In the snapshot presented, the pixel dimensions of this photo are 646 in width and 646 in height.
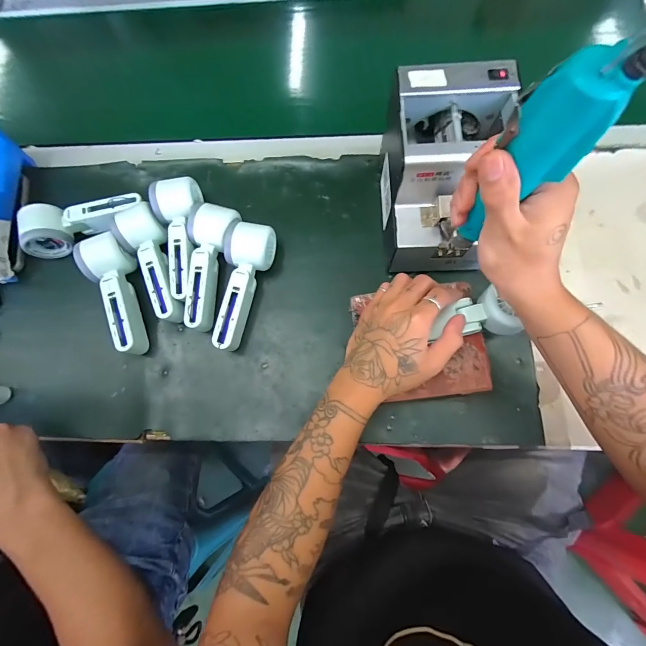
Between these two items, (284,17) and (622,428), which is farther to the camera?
(284,17)

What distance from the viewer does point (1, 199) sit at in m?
0.472

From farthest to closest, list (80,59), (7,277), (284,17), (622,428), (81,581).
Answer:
(284,17) → (80,59) → (7,277) → (81,581) → (622,428)

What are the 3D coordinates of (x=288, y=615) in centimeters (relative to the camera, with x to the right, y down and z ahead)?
(-3.2, 27.1, 30.7)

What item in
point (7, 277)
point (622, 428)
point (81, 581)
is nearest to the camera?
point (622, 428)

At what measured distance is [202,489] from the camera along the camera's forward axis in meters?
1.085

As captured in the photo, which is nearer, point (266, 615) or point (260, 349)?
point (266, 615)

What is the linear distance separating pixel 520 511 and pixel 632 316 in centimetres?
31.1

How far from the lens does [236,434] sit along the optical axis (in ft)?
1.348

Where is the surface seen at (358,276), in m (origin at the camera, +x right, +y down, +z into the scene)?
(0.049, -0.065, 0.458)

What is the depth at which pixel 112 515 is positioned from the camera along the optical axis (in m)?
0.554

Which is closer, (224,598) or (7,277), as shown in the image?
(224,598)

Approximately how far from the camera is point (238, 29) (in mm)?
1624

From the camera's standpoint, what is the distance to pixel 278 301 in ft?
1.504

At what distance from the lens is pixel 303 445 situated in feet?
1.116

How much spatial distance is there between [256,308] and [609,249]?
478 mm

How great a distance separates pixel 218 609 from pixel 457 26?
212.9 cm

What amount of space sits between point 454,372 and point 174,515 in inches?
21.07

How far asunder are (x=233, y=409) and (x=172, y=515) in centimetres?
31.6

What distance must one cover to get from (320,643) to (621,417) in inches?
13.23

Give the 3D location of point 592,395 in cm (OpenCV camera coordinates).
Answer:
(23.2, 6.2, 28.6)

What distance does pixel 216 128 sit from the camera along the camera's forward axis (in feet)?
5.402

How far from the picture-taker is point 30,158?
1.751 feet
